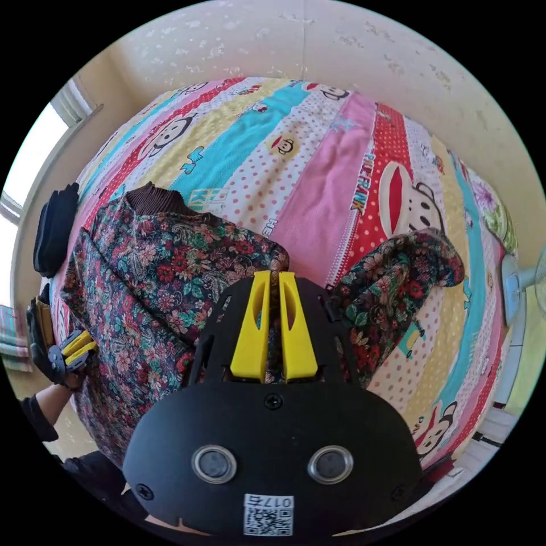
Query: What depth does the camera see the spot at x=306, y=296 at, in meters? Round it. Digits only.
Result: 0.09
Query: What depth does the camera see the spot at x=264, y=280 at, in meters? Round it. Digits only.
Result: 0.11
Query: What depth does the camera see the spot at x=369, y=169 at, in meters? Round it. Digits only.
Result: 0.20
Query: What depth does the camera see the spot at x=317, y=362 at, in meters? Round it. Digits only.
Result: 0.06
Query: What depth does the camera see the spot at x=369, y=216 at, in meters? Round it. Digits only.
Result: 0.18
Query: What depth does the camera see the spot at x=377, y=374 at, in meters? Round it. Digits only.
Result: 0.14
